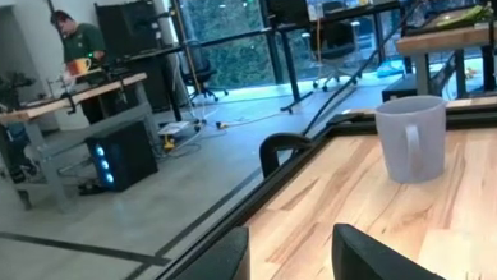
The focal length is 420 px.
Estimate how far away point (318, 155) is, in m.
0.745
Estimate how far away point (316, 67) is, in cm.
478.4
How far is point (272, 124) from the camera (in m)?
4.316
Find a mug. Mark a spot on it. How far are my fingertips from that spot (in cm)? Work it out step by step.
Where the fingertips would meet: pixel (289, 243), depth: about 11.0 cm
Mug: pixel (409, 118), depth: about 52.9 cm
Ahead = object depth - fingertip depth = 52.9 - 11.0 = 41.9 cm
Right of the fingertips: about 19.3 cm
Down from the fingertips: about -8.7 cm
Total distance = sqrt(ahead^2 + right^2 + down^2) = sqrt(41.9^2 + 19.3^2 + (-8.7)^2) = 46.9 cm
